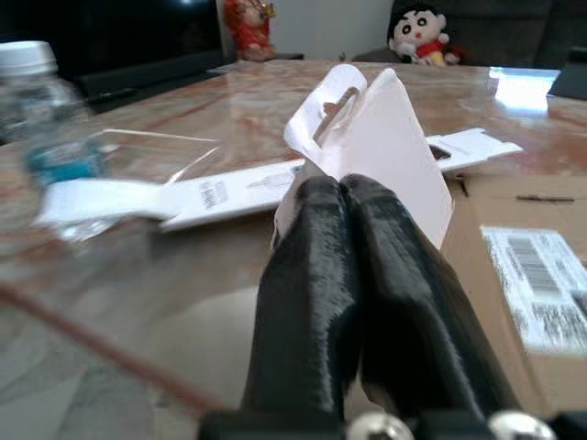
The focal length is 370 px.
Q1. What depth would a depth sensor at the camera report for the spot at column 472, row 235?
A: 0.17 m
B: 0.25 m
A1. B

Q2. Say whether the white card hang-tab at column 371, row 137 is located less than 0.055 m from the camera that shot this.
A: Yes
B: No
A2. B

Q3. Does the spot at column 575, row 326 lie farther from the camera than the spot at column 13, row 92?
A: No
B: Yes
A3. A

